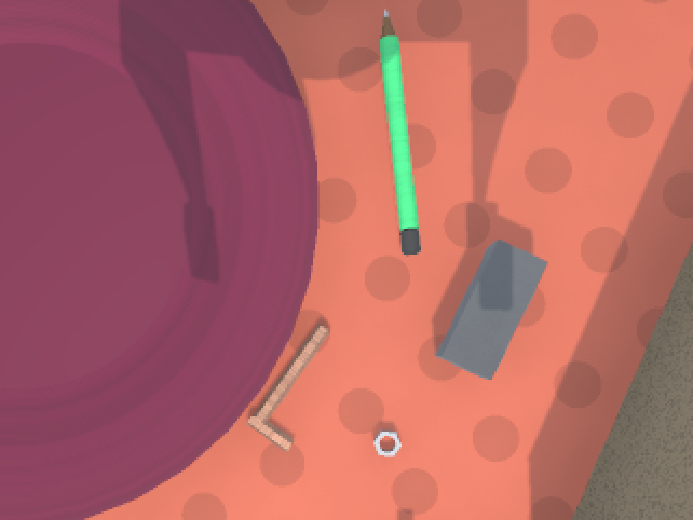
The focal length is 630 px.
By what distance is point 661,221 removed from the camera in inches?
10.37

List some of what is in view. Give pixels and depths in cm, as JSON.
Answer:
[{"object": "pen", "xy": [400, 139], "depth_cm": 26.2}, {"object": "hex key", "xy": [283, 389], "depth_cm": 25.1}, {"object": "nut", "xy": [381, 449], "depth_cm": 24.7}, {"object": "block", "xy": [491, 309], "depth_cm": 23.9}, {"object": "plate", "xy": [5, 208], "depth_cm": 26.6}]

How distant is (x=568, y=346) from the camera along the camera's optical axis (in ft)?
0.843

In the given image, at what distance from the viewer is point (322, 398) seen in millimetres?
256

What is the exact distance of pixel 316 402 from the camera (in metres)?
0.256

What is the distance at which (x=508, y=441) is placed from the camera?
0.826ft

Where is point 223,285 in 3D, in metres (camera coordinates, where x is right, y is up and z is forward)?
(-0.050, -0.011, 0.253)

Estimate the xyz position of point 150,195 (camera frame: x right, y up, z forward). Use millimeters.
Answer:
(-82, 26, 265)

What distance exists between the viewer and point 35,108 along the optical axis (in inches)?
10.69

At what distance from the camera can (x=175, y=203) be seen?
26.4cm

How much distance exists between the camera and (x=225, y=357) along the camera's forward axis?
0.243m
